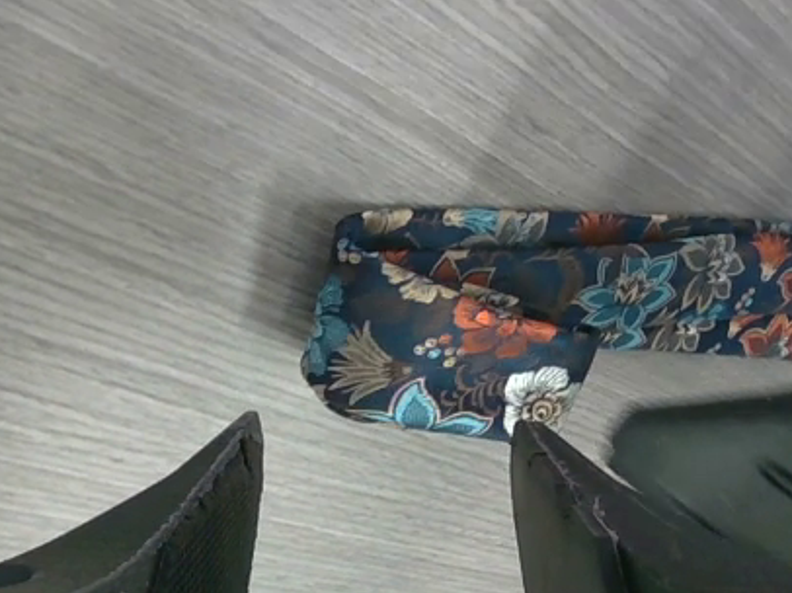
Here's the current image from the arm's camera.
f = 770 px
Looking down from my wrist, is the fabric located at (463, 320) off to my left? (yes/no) No
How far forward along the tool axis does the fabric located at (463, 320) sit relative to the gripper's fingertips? 4.5cm
